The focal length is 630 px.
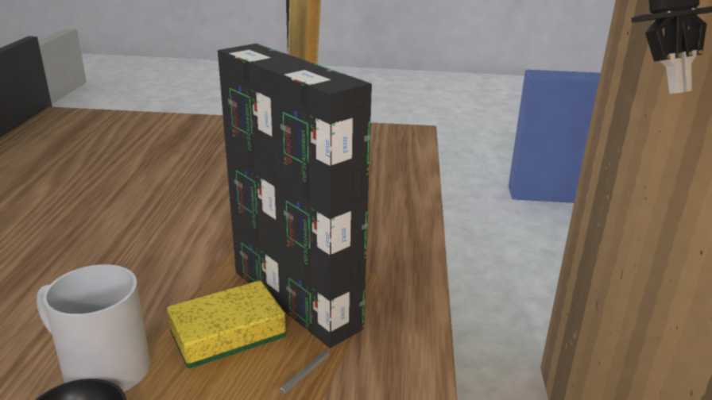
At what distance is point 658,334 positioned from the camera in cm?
90.9

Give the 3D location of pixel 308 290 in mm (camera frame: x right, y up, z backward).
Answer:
(-52, -99, -689)

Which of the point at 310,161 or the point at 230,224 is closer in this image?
the point at 310,161

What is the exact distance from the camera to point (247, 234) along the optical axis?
2.491 feet

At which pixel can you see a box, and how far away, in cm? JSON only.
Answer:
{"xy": [299, 184], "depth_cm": 63.9}

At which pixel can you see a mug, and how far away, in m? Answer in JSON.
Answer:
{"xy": [100, 332], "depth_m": 0.588}

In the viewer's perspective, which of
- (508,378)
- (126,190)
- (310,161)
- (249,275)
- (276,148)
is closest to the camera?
(310,161)

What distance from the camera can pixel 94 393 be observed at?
603 mm

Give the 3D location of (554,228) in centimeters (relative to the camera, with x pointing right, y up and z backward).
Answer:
(70.3, -10.3, -223.4)

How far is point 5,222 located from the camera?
92.6cm

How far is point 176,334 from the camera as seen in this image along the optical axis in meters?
0.67

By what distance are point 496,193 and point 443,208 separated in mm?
259

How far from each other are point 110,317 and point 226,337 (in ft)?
0.42

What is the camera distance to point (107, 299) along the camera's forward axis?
66.5cm

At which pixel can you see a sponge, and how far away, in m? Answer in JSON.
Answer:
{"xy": [226, 323], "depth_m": 0.674}

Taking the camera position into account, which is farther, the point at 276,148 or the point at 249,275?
the point at 249,275

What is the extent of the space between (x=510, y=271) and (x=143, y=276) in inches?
55.54

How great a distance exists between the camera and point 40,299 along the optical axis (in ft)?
2.11

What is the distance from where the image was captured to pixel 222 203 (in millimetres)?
992

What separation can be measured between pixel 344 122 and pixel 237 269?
31.2 centimetres
